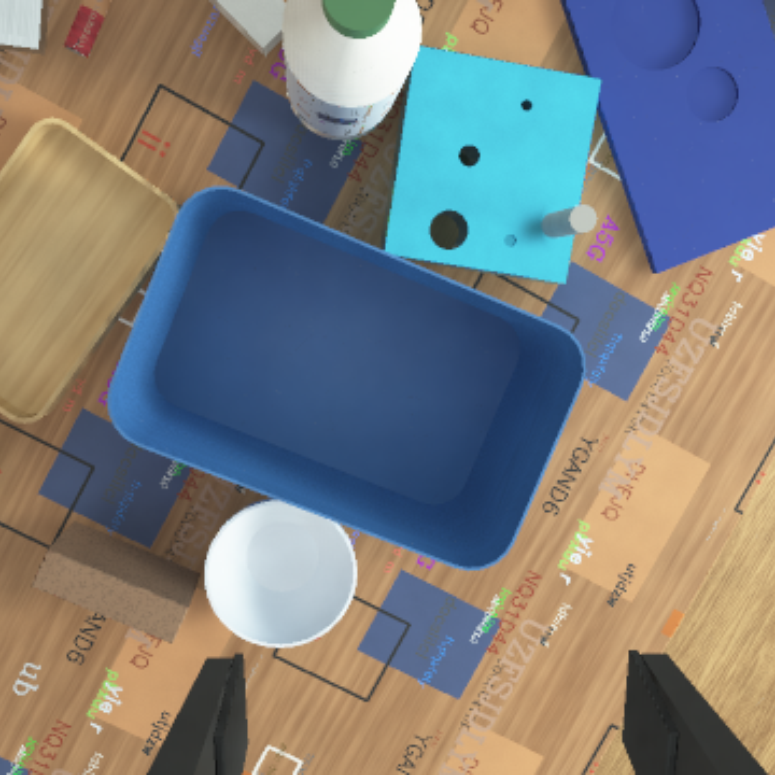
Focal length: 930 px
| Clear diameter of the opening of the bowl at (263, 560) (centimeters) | 8.5 |
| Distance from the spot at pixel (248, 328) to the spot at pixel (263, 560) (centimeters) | 14.4 |
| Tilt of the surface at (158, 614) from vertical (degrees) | 90 |
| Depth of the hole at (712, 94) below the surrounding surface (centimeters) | 0.3 |
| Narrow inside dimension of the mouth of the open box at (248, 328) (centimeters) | 12.5 |
